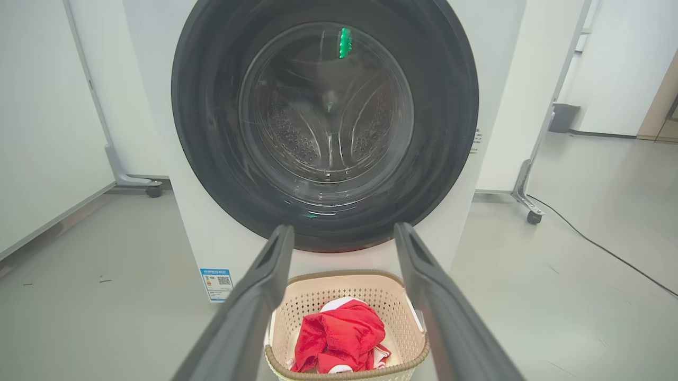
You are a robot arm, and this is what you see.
**If I drew a straight line from pixel (410, 176) to the red clothes at (339, 334), how long would it be? Roughly is fine.**
31 centimeters

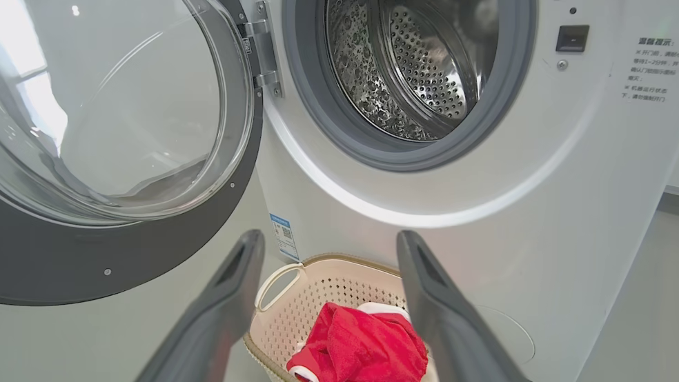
**If I drew a straight line from pixel (194, 280) to the white washing machine at (496, 188), how long would it be? Roughly is fine.**
69 centimeters

